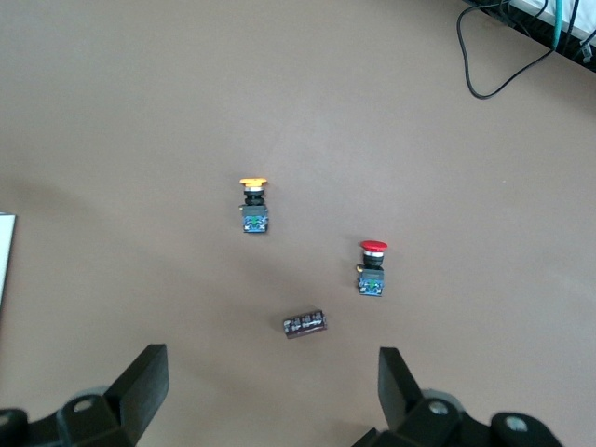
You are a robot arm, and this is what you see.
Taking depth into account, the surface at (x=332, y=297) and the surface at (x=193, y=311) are 22.1 cm apart.
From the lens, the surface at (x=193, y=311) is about 56.8 cm away.
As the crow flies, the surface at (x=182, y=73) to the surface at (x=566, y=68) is 56.7 cm.
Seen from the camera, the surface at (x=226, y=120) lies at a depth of 54.5 cm.
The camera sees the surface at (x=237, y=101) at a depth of 54.3 cm.
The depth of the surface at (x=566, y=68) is 52.0 cm.
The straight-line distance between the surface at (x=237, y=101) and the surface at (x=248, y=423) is 50.8 cm.
